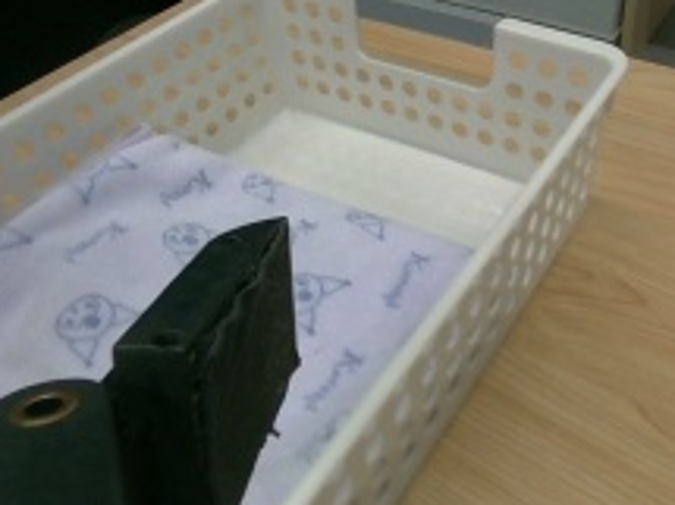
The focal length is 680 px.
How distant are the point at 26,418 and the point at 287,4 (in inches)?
13.03

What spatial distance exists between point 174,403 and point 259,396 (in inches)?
0.67

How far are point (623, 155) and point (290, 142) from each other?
18.3cm

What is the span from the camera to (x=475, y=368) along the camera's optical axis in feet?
0.817

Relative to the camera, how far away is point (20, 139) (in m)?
0.300

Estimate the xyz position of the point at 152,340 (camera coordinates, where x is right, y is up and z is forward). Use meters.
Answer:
(-0.018, -0.009, 0.071)

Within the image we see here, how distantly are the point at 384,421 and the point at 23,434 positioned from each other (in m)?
0.133

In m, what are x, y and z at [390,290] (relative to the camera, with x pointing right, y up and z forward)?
(0.021, -0.014, 0.264)

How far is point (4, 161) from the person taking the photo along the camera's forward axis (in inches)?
11.74

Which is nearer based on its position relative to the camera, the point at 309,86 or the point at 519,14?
the point at 309,86

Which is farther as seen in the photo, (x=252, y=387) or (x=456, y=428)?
(x=456, y=428)

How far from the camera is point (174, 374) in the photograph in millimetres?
70

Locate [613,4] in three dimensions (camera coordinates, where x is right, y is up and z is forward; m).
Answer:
(0.556, 0.502, 1.288)

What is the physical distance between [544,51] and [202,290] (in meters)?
0.245

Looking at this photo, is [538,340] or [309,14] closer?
[538,340]

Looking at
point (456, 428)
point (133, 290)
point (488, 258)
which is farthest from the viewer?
point (133, 290)

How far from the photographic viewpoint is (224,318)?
0.077 metres

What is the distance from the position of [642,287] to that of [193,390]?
25.6cm

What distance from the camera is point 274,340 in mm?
92

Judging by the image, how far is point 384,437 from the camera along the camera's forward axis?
194mm

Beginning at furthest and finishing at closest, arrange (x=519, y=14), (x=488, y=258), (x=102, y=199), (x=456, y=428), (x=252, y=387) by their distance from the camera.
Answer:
(x=519, y=14), (x=102, y=199), (x=456, y=428), (x=488, y=258), (x=252, y=387)

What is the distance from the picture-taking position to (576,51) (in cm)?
27.4

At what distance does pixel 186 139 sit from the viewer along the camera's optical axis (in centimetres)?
36.5
